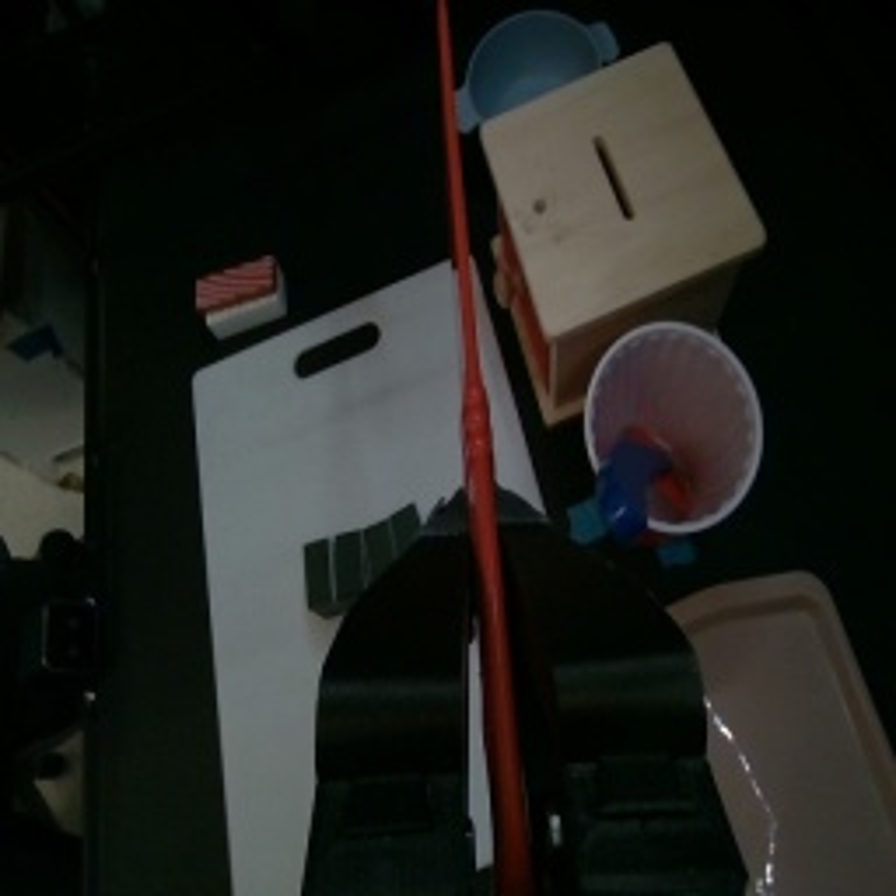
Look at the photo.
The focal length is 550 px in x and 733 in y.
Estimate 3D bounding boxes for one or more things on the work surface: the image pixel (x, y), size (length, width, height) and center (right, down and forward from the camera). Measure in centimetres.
- red and white block: [253, 292]; [8.1, 3.5, 3.1]; [-19.2, -10.5, 52.0] cm

